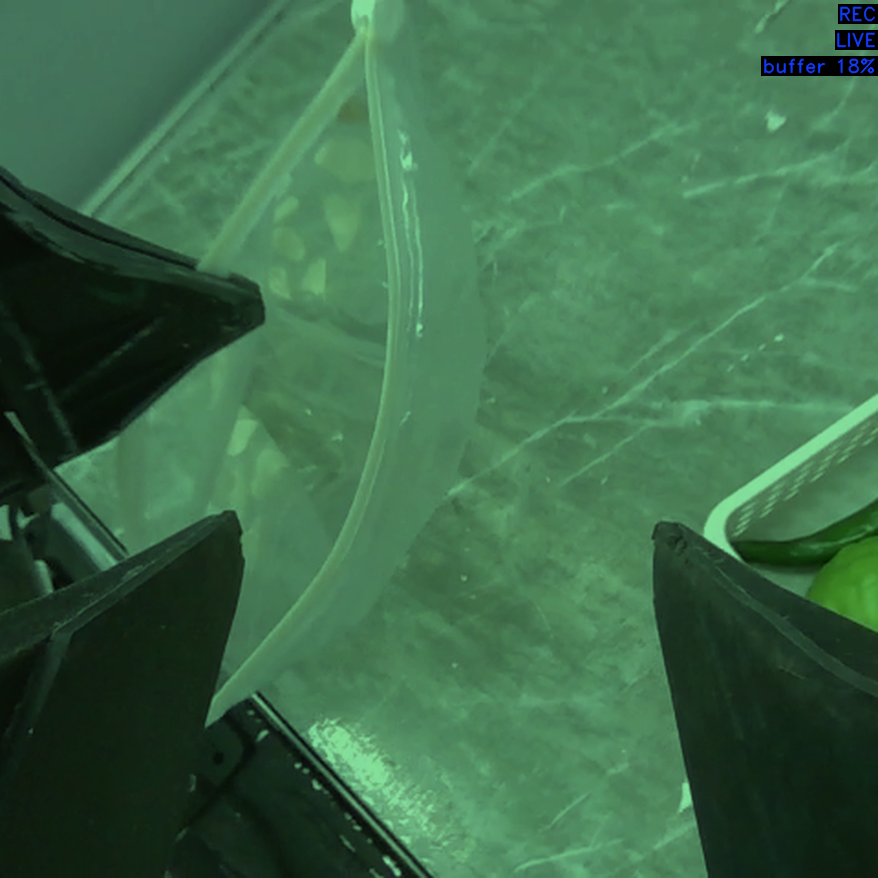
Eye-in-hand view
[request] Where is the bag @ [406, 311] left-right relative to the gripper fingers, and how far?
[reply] Left 1.3 cm
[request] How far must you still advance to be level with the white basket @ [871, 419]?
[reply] 13.6 cm
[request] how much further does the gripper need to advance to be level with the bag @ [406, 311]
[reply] 8.8 cm
